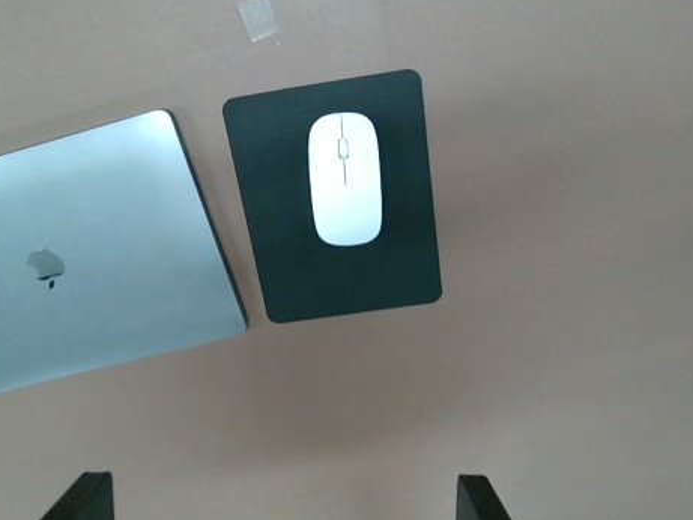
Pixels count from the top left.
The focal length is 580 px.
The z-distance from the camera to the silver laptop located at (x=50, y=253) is fifty-one centimetres.
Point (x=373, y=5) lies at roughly forty-five centimetres from the camera.
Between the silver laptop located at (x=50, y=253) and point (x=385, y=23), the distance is thirty-five centimetres.
